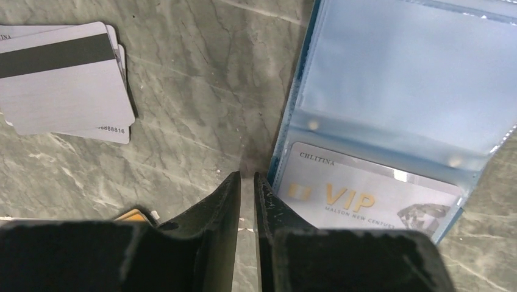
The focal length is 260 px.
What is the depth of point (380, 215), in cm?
14.0
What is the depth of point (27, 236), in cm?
3.3
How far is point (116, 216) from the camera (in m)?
0.186
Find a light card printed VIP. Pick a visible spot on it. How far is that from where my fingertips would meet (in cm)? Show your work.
Where the fingertips would meet: pixel (246, 178), depth ≈ 14.9 cm
Light card printed VIP: pixel (347, 193), depth ≈ 13.8 cm
Ahead = object depth - fingertip depth = 13.8 - 14.9 = -1.1 cm
Right of the fingertips ≈ 5.3 cm
Down from the fingertips ≈ 0.7 cm
Straight-line distance = √(ahead² + right² + down²) = √((-1.1)² + 5.3² + 0.7²) = 5.5 cm
